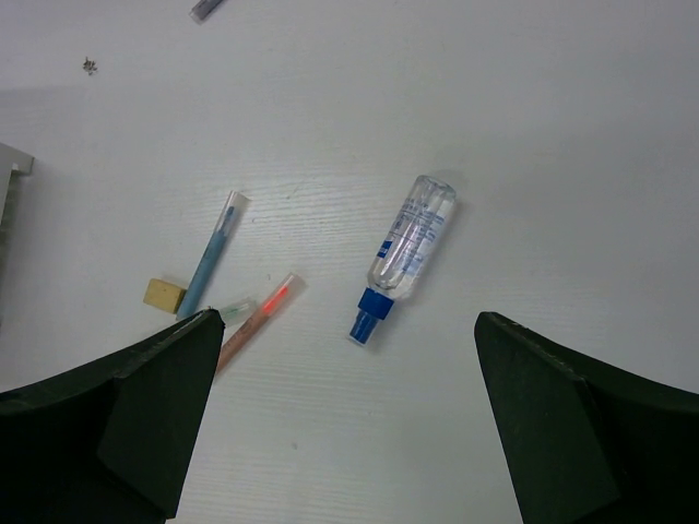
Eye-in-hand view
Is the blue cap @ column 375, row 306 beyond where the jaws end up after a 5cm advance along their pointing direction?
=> yep
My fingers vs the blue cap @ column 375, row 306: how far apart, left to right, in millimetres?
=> right 20mm
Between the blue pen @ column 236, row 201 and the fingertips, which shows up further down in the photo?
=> the fingertips
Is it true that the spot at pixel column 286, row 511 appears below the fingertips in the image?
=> yep
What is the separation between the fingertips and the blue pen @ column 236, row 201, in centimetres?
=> approx. 24.9cm
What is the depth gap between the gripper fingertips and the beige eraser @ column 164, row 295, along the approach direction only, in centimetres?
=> approx. 13.1cm
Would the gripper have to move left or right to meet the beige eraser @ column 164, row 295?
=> left
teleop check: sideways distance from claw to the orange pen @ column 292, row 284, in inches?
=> left 1.7in
